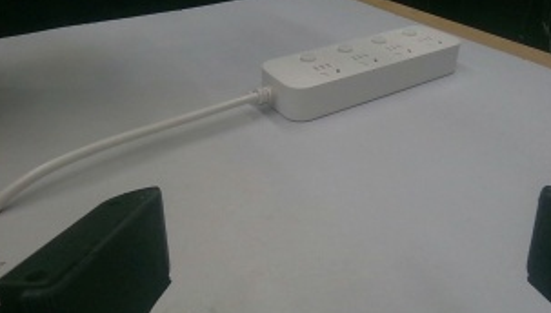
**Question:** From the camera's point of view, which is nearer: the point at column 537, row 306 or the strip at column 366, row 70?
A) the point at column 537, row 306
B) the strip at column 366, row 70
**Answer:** A

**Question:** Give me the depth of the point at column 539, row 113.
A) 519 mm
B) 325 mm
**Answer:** B

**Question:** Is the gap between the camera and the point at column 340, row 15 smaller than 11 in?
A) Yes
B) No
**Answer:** B

